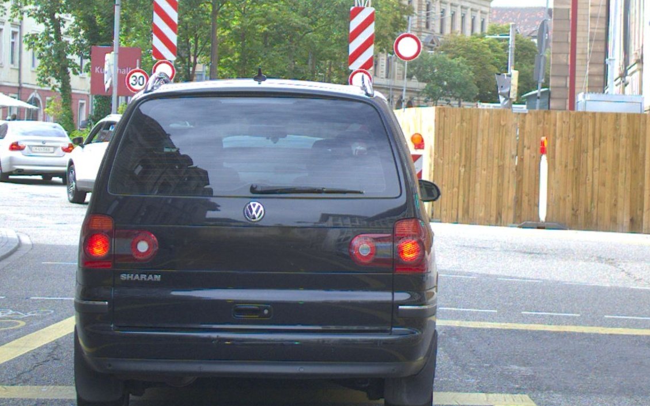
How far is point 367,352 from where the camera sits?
882cm

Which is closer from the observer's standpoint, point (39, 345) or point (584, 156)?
point (39, 345)

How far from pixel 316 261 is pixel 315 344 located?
0.37 meters

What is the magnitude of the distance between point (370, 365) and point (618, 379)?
3.95 metres

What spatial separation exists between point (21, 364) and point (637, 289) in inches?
377

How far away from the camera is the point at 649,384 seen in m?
12.1

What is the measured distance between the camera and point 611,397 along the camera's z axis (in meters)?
11.5

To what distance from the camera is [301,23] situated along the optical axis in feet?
262

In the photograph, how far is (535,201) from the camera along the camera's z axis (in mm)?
33479

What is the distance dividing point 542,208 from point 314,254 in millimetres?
24843

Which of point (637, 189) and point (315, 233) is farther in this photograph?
point (637, 189)

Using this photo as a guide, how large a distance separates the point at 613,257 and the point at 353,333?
17.2 metres

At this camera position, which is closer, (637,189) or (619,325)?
(619,325)

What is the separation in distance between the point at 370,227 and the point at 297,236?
40 cm

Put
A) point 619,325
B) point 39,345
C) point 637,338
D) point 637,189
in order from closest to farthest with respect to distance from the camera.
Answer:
1. point 39,345
2. point 637,338
3. point 619,325
4. point 637,189

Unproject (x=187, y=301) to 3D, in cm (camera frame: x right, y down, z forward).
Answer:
(-61, 44, 882)

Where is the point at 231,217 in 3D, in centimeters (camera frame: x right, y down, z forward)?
(-42, 7, 889)

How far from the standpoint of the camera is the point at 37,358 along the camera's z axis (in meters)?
12.7

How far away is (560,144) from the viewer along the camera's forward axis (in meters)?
33.2

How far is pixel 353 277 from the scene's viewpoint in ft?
28.6

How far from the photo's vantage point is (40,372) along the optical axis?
39.0 feet

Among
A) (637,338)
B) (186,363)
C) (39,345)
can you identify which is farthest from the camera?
(637,338)

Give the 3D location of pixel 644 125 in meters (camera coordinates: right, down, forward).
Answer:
(5.34, -1.29, 33.04)
